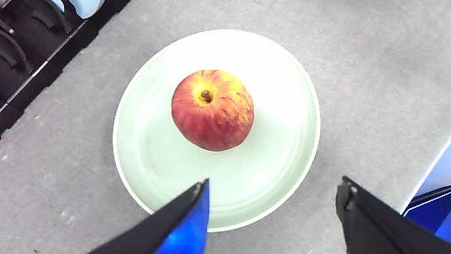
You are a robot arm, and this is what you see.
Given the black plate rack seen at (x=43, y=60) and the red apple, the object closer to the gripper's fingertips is the red apple.
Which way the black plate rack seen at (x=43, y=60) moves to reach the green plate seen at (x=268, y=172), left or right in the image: right.
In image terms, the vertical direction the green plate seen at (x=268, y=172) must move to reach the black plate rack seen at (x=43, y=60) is up.
